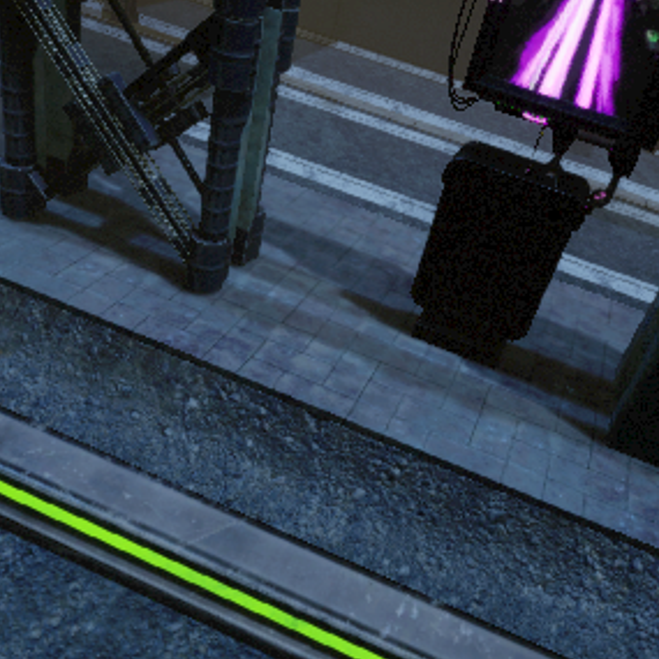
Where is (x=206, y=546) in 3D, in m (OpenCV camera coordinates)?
(-1.05, 1.89, 6.24)

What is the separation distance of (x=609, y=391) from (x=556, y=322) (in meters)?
1.49

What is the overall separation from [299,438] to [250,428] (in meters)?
0.53

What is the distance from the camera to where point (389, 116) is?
16.0 meters

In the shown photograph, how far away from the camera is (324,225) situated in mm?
11105

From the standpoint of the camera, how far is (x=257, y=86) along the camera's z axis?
8.32 m

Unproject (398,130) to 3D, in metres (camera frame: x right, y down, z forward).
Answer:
(1.43, -3.97, 15.49)

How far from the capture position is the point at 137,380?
7.98 metres

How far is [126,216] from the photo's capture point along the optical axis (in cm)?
1005

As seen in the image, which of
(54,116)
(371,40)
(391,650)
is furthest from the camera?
(371,40)

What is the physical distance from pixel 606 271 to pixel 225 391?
23.2ft

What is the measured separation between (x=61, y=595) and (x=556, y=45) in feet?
22.4

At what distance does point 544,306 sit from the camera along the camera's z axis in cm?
1046

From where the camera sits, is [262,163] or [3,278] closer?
[3,278]

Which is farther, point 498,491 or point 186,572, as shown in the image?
point 498,491

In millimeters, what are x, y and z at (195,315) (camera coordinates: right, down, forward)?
(-1512, -115, 8467)

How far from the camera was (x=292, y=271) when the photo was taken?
976 cm

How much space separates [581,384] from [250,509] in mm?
4334

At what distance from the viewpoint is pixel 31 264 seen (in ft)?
28.3

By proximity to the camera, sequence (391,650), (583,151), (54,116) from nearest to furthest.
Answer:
1. (391,650)
2. (54,116)
3. (583,151)

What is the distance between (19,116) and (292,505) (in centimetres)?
540

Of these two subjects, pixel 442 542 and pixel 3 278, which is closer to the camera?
pixel 442 542

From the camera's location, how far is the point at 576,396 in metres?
8.71
